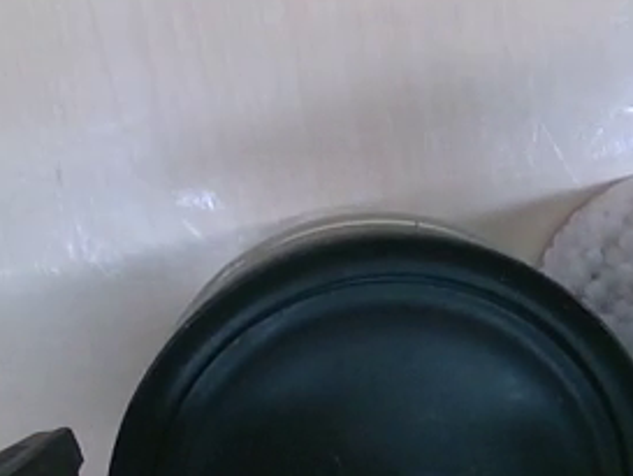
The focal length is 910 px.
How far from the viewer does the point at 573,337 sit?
9.0 centimetres

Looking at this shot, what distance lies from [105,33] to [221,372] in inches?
5.20

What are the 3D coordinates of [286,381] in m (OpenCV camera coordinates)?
(-0.003, 0.014, 0.090)

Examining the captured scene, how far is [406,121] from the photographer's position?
20.5cm

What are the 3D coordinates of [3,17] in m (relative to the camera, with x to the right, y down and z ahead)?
(-0.067, -0.047, 0.205)

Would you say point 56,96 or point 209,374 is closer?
point 209,374

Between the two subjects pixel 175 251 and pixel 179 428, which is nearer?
pixel 179 428

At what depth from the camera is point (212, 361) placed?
92mm

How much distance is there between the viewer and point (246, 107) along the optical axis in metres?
0.205

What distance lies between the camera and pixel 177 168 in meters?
0.206

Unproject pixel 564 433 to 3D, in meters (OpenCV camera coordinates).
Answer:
(0.025, 0.020, 0.090)

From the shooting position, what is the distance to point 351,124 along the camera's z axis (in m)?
0.205

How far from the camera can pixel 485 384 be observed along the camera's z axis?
0.089m

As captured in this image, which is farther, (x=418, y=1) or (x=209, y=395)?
(x=418, y=1)

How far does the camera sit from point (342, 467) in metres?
0.090

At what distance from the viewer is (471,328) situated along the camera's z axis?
0.294 ft

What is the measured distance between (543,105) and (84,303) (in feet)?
0.367

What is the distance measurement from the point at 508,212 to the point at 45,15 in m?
0.110

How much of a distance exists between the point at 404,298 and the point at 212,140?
12.3 cm

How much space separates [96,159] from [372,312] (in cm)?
13.0
